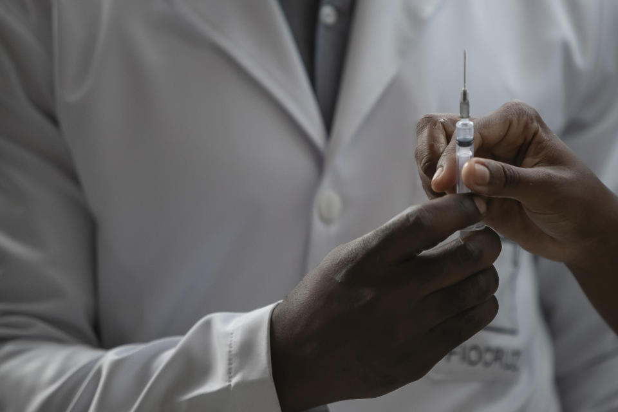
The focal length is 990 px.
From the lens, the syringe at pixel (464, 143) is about 63.3 centimetres away.
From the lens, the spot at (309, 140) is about 86.1 centimetres away.
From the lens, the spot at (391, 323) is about 66.4 centimetres away.
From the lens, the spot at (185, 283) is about 87.5 centimetres away.
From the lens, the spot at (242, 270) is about 87.2 centimetres away.
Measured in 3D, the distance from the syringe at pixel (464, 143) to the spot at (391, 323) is 13.1 centimetres.
